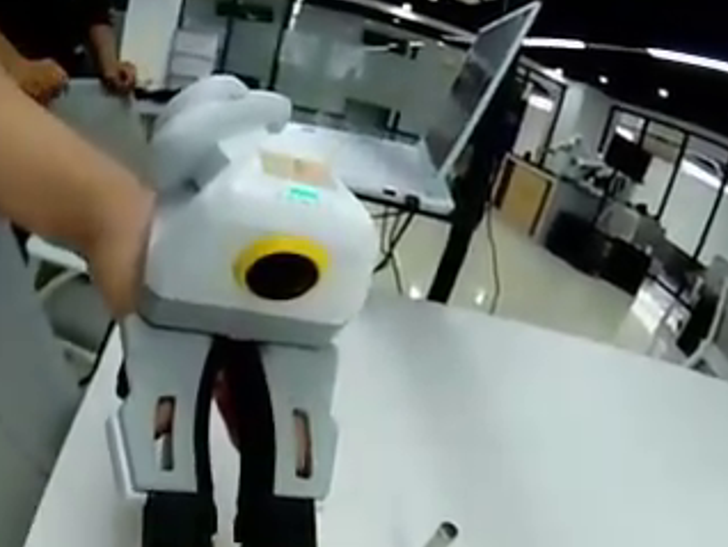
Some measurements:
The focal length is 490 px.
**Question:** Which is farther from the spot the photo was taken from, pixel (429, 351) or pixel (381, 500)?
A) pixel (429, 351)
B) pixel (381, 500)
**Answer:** A

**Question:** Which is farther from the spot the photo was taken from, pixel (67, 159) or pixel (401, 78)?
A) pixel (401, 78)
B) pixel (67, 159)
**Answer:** A

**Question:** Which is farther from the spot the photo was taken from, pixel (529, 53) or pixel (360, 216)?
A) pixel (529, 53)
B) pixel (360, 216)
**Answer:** A

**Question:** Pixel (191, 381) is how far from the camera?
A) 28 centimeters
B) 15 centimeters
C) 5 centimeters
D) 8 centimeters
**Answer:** B

